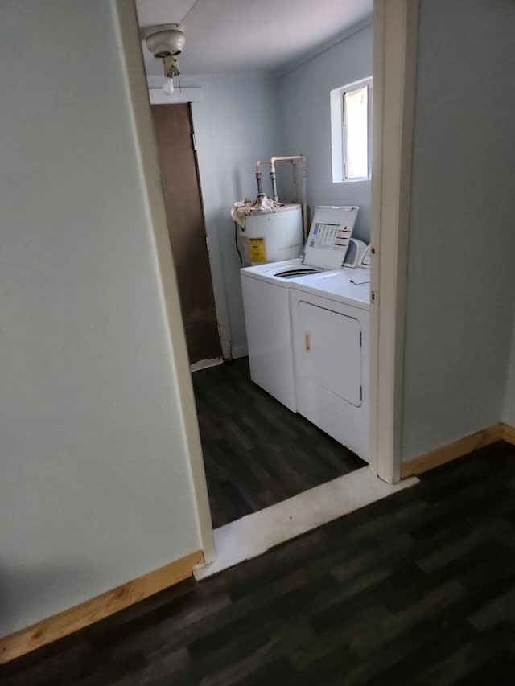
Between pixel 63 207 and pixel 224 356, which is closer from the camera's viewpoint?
pixel 63 207

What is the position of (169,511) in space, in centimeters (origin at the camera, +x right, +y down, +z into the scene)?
(-32, 60, 153)

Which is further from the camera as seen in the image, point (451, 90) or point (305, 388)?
point (305, 388)

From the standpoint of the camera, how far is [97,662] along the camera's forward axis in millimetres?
1355

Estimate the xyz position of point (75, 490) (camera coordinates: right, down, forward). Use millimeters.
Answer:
(-586, 473, 1373)

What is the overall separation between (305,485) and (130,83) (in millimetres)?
1735

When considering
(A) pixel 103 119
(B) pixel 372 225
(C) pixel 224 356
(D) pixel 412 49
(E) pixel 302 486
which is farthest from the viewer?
(C) pixel 224 356

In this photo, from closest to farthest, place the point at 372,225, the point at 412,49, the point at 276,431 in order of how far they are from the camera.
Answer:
1. the point at 412,49
2. the point at 372,225
3. the point at 276,431

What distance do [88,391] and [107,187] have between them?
0.60 metres

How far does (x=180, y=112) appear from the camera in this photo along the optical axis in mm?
3027

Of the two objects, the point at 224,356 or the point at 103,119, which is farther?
the point at 224,356

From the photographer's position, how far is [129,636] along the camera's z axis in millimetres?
1421

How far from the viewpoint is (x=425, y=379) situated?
1.89 meters

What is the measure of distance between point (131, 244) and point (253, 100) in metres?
2.52

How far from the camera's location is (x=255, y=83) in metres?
3.18

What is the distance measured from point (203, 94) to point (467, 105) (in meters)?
2.07

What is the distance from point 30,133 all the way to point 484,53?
1.57m

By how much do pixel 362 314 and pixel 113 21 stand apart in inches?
53.8

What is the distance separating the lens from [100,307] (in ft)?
4.13

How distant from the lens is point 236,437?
2.50 metres

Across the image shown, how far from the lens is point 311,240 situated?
299 cm

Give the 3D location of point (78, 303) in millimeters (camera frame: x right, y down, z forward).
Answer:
(-517, -114, 1234)

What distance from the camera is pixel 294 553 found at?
65.6 inches
